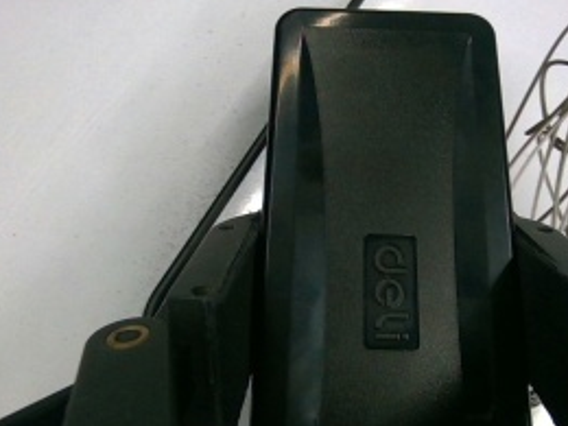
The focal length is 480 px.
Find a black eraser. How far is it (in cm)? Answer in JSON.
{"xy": [389, 243], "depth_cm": 8.1}
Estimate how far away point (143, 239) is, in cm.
13.0
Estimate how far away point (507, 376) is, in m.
0.077
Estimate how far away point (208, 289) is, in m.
0.068
